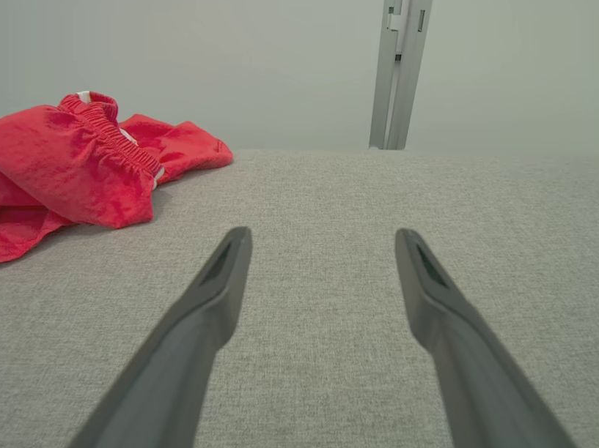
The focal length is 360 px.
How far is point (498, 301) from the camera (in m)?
0.226
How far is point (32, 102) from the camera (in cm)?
68.6
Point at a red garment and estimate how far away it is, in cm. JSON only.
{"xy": [30, 172], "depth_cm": 24.2}
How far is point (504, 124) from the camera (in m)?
0.719
